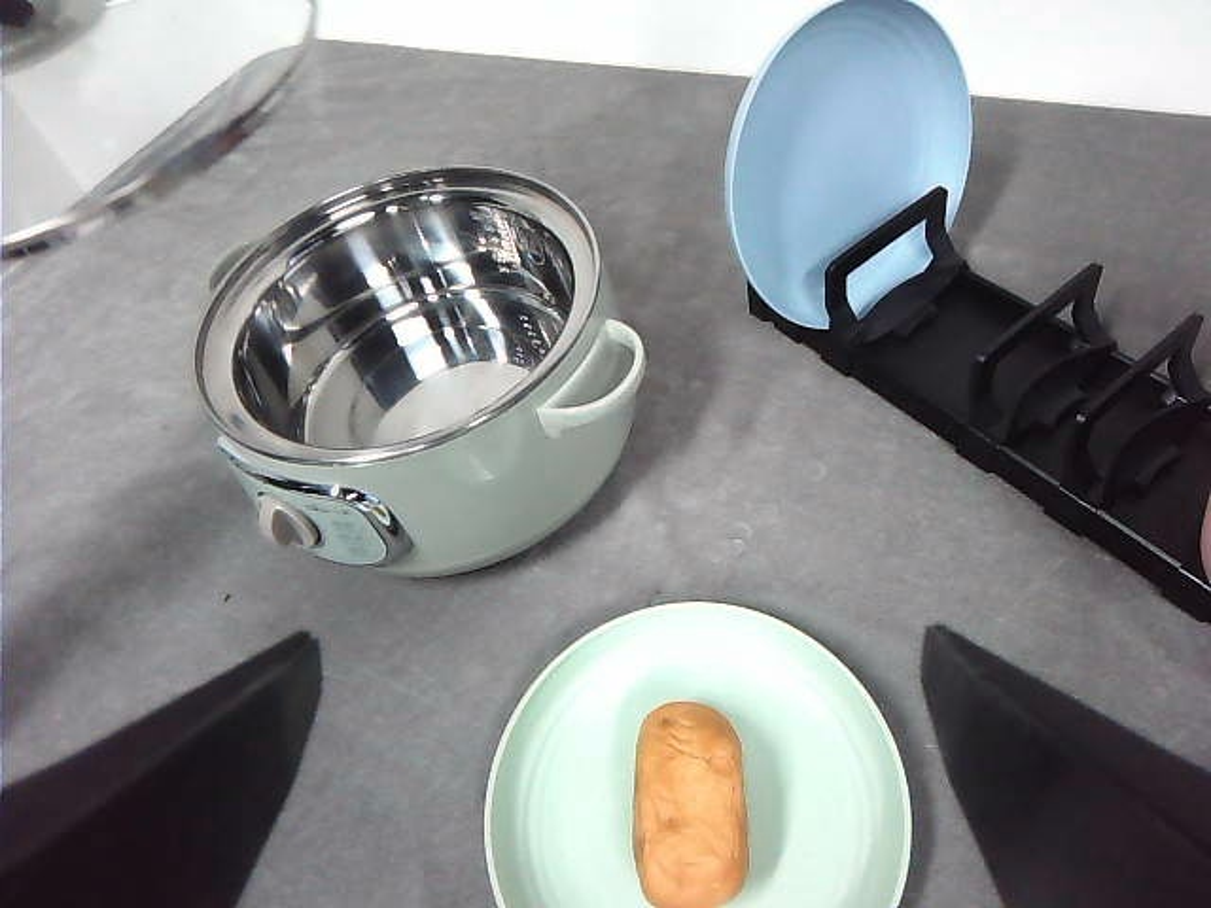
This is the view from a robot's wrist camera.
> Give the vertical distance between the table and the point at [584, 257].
13cm
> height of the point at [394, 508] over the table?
10cm
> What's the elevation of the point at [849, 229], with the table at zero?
6cm
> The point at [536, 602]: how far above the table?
0cm
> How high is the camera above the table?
44cm
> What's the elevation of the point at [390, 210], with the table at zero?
13cm
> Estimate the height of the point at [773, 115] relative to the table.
15cm
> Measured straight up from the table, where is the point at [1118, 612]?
0cm
